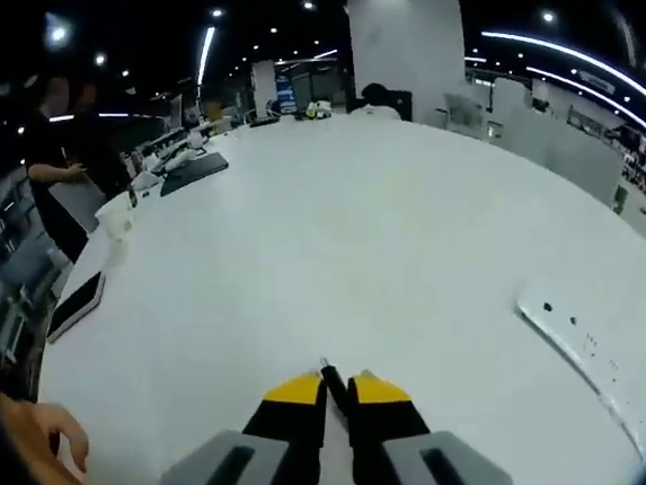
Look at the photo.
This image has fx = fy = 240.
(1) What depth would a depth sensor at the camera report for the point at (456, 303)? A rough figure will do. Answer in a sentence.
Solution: The distance between the lens and the point at (456, 303) is 161 mm.
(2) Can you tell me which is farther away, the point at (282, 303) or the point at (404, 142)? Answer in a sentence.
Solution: Looking at the point at (282, 303) and the point at (404, 142), the one further back is the point at (404, 142).
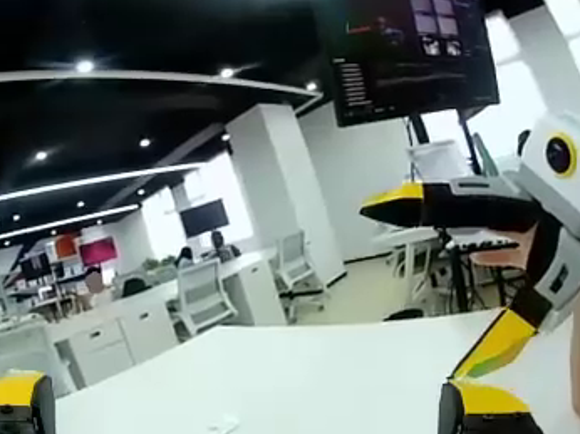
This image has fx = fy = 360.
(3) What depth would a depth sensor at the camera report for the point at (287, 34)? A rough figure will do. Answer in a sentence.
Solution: The distance between the lens and the point at (287, 34) is 3314 mm.
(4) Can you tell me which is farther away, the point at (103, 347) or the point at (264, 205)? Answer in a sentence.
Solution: Looking at the point at (103, 347) and the point at (264, 205), the one further back is the point at (264, 205).
